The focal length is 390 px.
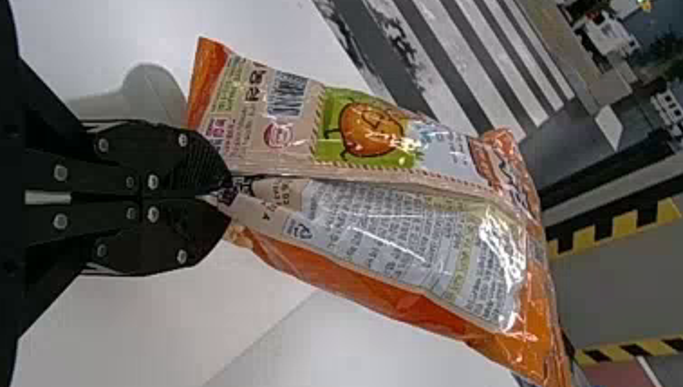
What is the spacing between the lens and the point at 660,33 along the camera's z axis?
1013.8cm

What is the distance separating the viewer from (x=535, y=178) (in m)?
2.984

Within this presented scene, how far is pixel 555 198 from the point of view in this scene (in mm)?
1950

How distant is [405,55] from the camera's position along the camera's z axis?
2456 millimetres

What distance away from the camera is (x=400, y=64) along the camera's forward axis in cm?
235.8

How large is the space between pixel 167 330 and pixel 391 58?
2.274m

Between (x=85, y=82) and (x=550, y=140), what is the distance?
13.096 ft

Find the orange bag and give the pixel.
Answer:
[398,243]

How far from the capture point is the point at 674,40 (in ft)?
32.861

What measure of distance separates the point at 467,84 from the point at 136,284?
9.751ft

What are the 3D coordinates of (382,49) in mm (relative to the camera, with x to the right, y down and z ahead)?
(239, -841, 2289)

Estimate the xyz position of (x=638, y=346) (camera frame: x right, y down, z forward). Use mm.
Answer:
(1480, 761, 1889)

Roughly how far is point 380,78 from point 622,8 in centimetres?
1209.3

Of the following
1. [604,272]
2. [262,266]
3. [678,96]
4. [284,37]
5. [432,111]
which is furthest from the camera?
[678,96]

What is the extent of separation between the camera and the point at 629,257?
1833 mm

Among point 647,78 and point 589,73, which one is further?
point 647,78

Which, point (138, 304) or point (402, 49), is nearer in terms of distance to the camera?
point (138, 304)

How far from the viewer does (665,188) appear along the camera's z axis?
104.7 cm
